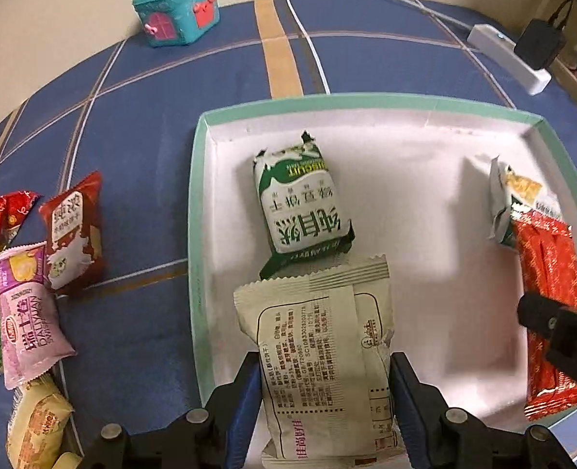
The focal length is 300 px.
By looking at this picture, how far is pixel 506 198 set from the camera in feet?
0.475

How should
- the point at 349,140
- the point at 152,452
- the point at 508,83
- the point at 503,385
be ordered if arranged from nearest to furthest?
the point at 152,452, the point at 503,385, the point at 349,140, the point at 508,83

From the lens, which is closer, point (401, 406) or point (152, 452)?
point (152, 452)

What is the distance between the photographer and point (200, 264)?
14.6cm

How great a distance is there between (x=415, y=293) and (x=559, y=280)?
0.089m

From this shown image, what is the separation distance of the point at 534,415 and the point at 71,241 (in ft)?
0.940

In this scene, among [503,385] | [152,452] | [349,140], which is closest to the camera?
[152,452]

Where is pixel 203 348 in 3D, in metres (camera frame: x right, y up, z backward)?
(-0.041, -0.051, -0.128)

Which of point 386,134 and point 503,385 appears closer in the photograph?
point 503,385

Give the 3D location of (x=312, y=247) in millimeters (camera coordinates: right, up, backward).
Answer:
(12, -6, -145)

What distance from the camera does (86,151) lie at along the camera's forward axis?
0.721 feet

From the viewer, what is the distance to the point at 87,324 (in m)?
0.159

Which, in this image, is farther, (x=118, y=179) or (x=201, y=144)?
(x=118, y=179)

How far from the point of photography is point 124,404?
138mm

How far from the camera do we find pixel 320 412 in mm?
91

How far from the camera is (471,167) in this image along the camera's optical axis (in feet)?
0.616

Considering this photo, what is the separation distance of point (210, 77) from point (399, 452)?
11.72 inches

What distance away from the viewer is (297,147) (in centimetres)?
16.6

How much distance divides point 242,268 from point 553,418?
0.207 metres

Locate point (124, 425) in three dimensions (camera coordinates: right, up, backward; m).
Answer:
(-0.105, -0.108, -0.132)

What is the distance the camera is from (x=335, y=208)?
5.88 inches

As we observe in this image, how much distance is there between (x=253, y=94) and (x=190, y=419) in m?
0.227

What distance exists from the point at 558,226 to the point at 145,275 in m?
0.263
